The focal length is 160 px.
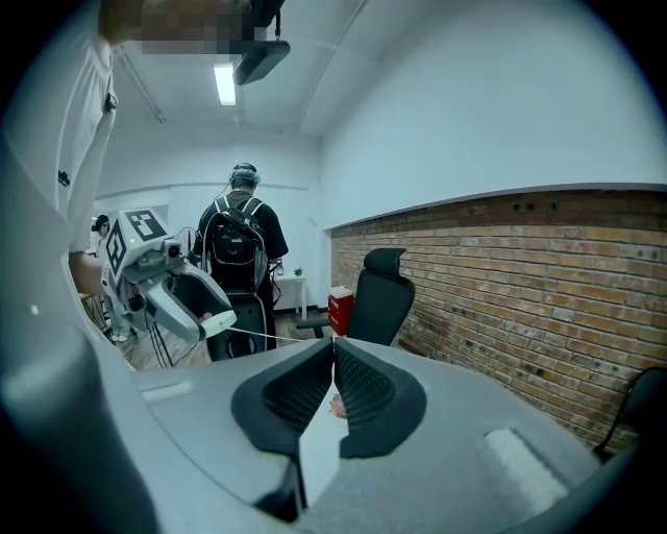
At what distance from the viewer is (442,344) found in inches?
33.56

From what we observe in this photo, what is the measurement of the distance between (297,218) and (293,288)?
3.713ft

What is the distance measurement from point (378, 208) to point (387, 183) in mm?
211

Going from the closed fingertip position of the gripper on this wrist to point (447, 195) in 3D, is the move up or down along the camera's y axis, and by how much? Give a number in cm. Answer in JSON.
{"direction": "up", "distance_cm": 41.0}

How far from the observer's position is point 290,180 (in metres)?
2.30

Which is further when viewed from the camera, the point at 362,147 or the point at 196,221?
the point at 196,221

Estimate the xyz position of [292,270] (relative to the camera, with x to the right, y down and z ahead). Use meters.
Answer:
(-0.591, 0.121, 2.266)

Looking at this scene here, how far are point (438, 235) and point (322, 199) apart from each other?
1.91m

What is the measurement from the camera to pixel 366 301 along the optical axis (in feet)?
3.15

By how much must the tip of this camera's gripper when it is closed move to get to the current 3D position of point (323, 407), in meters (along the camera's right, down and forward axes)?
(-0.017, 0.332, 0.225)

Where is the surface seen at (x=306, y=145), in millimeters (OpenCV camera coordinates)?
(-437, -1986, 2306)

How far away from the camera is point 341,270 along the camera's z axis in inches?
88.71

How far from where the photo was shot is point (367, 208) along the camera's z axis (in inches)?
54.38

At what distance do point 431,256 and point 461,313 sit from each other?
40.8 centimetres

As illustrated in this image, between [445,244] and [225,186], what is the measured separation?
9.096ft

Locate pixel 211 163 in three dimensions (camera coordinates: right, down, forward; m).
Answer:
(-1.865, -1.522, 1.824)

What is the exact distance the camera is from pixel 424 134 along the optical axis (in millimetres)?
739

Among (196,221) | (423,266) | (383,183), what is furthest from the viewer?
(196,221)

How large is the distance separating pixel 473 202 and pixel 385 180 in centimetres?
67.1

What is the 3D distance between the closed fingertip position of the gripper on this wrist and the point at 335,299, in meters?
1.93

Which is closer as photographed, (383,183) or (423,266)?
(423,266)

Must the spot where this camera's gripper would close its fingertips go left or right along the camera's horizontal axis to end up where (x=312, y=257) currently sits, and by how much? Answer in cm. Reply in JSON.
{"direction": "left", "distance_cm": 32.8}

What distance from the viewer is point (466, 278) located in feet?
2.42

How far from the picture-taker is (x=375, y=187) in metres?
1.24

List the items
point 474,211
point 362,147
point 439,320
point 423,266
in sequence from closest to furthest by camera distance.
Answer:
point 474,211 → point 439,320 → point 423,266 → point 362,147

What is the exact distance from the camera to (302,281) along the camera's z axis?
203.5cm

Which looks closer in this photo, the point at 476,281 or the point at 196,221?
the point at 476,281
